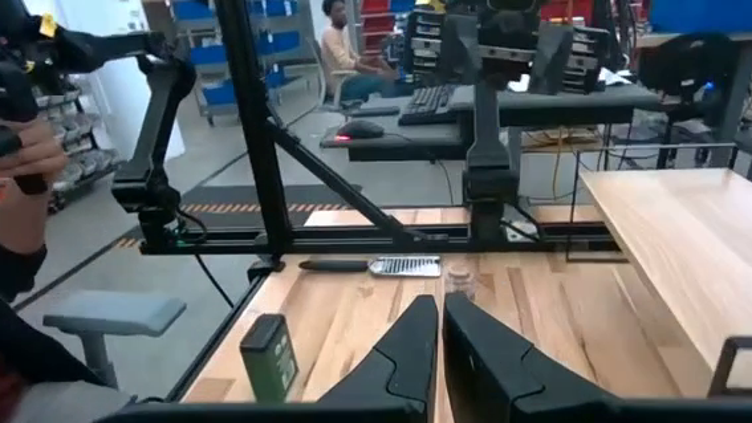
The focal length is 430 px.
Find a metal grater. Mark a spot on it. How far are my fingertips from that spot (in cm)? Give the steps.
Where the fingertips would meet: at (442, 313), depth ≈ 10.9 cm
Metal grater: at (407, 265), depth ≈ 70.3 cm
Forward = object depth - fingertip depth = 70.3 - 10.9 = 59.4 cm
Right of the fingertips ≈ 0.2 cm
Down from the fingertips ≈ 2.4 cm
Total distance = √(forward² + right² + down²) = √(59.4² + 0.2² + 2.4²) = 59.4 cm
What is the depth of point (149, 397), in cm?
46.6
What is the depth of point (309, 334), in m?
0.569
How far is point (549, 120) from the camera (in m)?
1.007
